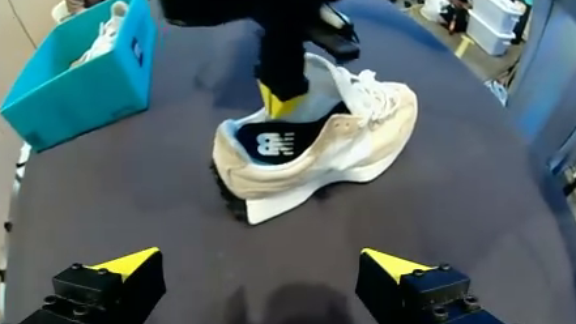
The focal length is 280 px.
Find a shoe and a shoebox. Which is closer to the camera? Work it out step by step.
Shoe: at (350, 128), depth ≈ 26.6 cm
Shoebox: at (58, 102), depth ≈ 39.3 cm
Compare the depths: 26.6 < 39.3
Closer to the camera: shoe
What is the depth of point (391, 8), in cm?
60.6
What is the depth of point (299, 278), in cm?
27.5
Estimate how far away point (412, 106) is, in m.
0.325
